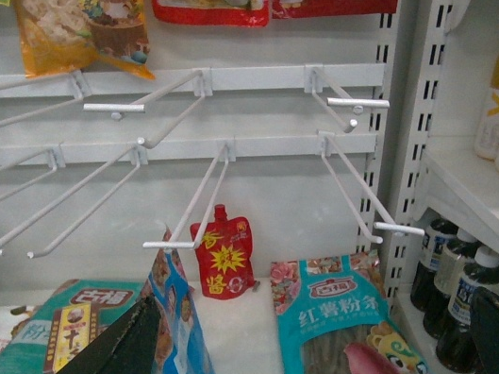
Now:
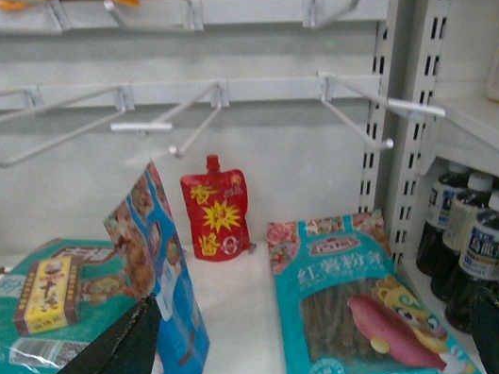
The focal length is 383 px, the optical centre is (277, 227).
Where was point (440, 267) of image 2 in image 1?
[432, 306]
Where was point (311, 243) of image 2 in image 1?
[312, 284]
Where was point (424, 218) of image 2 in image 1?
[417, 258]
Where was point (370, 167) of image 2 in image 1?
[367, 211]
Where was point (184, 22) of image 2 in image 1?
[195, 89]
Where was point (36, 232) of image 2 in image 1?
[53, 270]
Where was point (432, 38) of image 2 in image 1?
[425, 98]
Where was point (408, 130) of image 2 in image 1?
[403, 178]
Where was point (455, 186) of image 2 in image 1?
[446, 233]
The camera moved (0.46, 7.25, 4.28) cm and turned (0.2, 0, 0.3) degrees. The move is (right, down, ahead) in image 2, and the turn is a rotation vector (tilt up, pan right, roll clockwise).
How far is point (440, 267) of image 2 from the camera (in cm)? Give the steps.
Same point in image 1: (432, 306)
Lens distortion: small
Without the rotation = (432, 306) rotated by (-0.2, 0, -0.3) degrees = (433, 307)
Disparity in y = 307 - 267 = 40 px
Pixels from centre = 307 - 227 = 80 px
Depth = (focal length × move down - pixels from centre × move ahead) / disparity = (383 × 7.25 - 80 × 4.28) / 40 = (2776.75 - 342.4) / 40 = 2434.35 / 40 = 60.9 cm
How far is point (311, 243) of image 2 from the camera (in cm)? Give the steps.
Same point in image 1: (312, 284)
Lens distortion: small
Without the rotation = (312, 284) rotated by (-0.2, 0, -0.3) degrees = (312, 285)
Disparity in y = 285 - 243 = 42 px
Pixels from centre = 285 - 227 = 58 px
Depth = (focal length × move down - pixels from centre × move ahead) / disparity = (383 × 7.25 - 58 × 4.28) / 42 = (2776.75 - 248.24) / 42 = 2528.51 / 42 = 60.2 cm
